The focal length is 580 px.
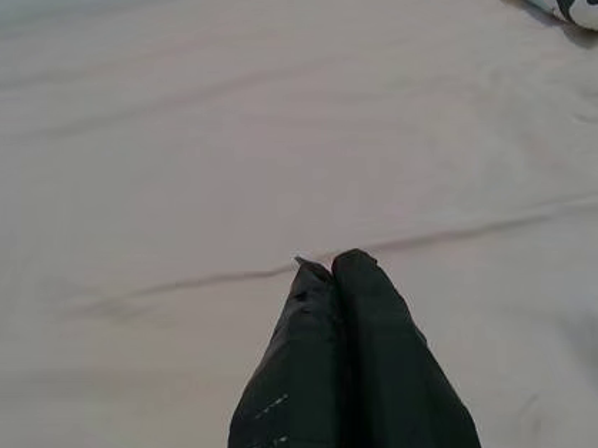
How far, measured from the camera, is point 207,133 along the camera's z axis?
48.7 cm

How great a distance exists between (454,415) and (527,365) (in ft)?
0.780

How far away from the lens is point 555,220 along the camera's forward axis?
14.29 inches

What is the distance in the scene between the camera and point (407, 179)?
1.348 ft

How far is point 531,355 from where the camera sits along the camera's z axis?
28.9cm

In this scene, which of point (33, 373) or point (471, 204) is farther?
point (471, 204)

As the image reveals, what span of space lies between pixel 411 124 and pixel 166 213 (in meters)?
0.204

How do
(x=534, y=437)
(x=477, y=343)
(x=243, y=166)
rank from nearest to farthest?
(x=534, y=437) → (x=477, y=343) → (x=243, y=166)

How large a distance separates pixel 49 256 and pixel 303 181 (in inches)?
7.12

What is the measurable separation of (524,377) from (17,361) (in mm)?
262

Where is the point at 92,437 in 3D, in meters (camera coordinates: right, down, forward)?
(-0.098, 0.102, 0.272)

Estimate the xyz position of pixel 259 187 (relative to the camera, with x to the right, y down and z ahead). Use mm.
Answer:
(-29, -26, 419)

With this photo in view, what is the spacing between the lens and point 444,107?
1.577 ft

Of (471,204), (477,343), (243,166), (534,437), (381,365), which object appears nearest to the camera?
(381,365)

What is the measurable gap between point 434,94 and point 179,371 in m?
0.326

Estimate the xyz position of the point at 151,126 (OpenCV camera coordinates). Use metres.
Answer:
(-0.129, -0.086, 0.507)

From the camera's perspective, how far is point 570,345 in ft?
0.952

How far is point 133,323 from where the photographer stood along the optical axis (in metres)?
0.327

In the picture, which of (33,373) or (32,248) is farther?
(32,248)

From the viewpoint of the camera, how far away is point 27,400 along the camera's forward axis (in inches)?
11.47

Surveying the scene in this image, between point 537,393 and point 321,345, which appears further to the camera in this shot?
point 537,393

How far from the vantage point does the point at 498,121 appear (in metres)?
0.455

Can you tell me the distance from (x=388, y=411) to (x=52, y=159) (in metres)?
0.471
